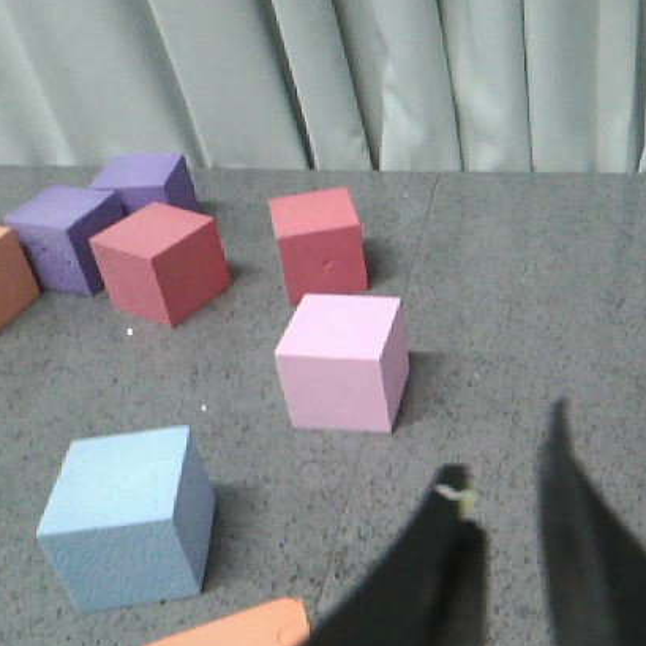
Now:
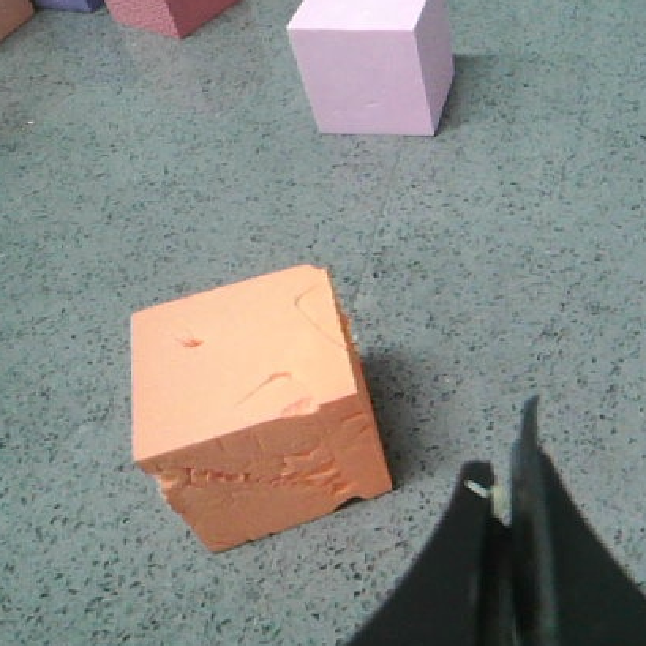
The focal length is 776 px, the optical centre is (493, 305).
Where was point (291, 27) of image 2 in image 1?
[277, 353]
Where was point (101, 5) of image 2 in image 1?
[101, 290]
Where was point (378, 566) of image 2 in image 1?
out of view
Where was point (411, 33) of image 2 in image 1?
[377, 361]
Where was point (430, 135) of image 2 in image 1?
[388, 432]
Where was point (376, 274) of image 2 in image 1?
[338, 575]
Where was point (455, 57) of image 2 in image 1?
[411, 356]
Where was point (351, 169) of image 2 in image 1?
[319, 466]
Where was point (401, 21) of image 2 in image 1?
[369, 350]
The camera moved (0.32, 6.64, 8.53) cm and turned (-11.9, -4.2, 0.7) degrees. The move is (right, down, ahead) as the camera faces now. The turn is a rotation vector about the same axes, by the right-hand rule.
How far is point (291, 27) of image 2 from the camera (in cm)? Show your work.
Same point in image 1: (277, 353)
Lens distortion: small
With the camera's turn undone = (277, 353) rotated by (11.9, 4.2, -0.7) degrees = (335, 194)
Shift in y = 194 - 27 = 167 px
Pixels from centre = 194 - 305 = -111 px
Depth = (focal length * move down - pixels from centre * move ahead) / shift = (776 * 6.64 - (-111) * 8.53) / 167 = (5152.64 - (-946.83)) / 167 = 6099.47 / 167 = 36.5 cm
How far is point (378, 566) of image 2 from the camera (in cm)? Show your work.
Same point in image 1: out of view, so can't triangulate
Depth by eye ~ 25.2 cm
